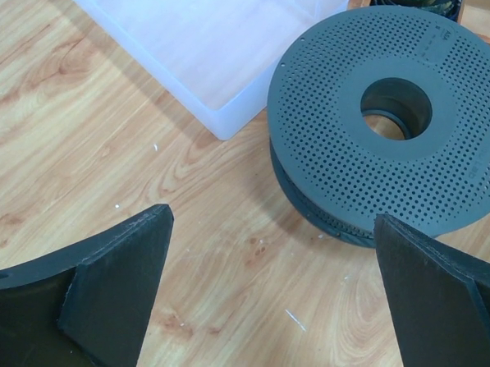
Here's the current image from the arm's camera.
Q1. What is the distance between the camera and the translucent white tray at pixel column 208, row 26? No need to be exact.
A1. about 38 centimetres

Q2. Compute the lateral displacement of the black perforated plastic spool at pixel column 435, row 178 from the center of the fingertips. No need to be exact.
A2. right 11 centimetres

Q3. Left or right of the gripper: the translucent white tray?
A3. left

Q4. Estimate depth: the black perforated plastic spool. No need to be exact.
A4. about 25 centimetres

